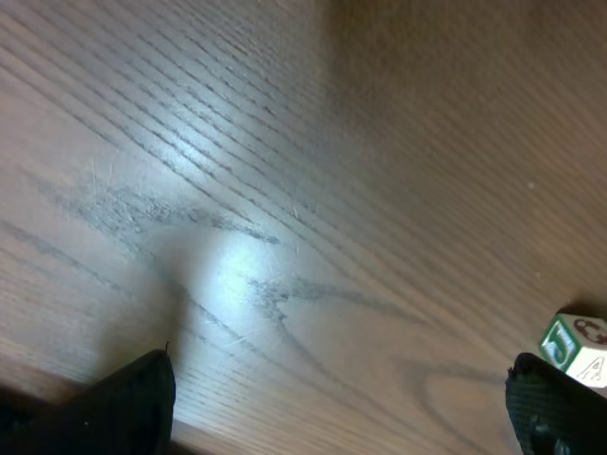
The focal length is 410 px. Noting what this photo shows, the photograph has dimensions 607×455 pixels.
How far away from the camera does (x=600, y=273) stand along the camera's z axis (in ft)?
0.735

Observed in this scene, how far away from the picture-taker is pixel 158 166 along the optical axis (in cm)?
20.3

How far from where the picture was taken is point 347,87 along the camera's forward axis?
18.2 centimetres

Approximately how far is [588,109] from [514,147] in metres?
0.038

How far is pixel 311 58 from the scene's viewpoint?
0.581 ft

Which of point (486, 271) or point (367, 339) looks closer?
point (486, 271)

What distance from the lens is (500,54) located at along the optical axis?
172 millimetres

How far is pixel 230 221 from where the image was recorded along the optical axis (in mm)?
216

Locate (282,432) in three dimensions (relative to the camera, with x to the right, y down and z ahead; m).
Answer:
(-0.015, 0.149, 0.298)

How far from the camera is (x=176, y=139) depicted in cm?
19.7

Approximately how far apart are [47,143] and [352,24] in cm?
14.9

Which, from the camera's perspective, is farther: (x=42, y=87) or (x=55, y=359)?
(x=55, y=359)

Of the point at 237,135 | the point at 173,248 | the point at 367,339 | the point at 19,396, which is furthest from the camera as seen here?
the point at 19,396

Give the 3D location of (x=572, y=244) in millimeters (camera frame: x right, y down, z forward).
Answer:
(150, 10, 215)

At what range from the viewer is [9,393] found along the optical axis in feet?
0.929

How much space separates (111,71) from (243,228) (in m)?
0.091

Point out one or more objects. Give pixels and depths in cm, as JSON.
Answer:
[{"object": "green-marked block", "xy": [582, 351], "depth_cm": 21.4}]

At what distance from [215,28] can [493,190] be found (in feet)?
0.494
